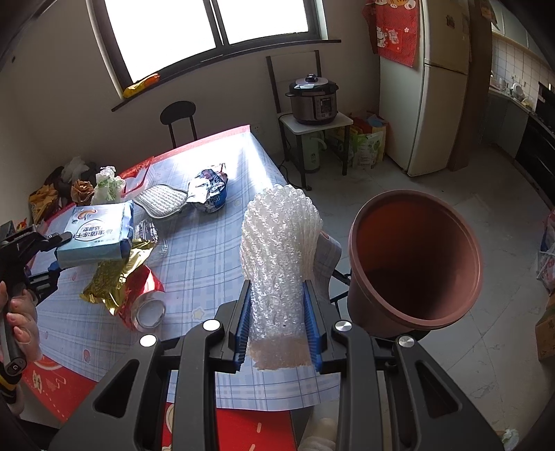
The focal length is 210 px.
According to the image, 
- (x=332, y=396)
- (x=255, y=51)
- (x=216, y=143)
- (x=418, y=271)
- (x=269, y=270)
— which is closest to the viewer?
(x=269, y=270)

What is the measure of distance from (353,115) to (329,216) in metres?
0.93

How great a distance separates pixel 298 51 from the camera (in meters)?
1.03

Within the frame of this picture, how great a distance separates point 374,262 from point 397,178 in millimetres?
1215

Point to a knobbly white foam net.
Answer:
(281, 253)

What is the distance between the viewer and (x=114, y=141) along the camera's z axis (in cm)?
106.1

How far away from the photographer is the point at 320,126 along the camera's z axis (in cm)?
109.7

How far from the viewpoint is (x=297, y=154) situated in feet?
4.32

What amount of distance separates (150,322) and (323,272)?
10.08 inches

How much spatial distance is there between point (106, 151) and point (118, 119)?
265mm

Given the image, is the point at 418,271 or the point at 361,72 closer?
the point at 418,271

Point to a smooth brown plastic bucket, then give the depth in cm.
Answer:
[416,264], 42.7 cm

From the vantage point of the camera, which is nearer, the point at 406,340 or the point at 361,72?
the point at 406,340

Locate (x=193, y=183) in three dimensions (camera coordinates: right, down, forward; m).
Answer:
(-0.168, -0.096, 0.402)

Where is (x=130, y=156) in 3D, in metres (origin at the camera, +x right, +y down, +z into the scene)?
(-1.037, -0.526, 1.200)

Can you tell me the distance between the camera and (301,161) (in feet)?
4.25

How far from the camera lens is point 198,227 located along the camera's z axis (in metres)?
0.35

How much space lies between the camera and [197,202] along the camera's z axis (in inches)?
13.89

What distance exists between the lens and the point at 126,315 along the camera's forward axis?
22.1 centimetres
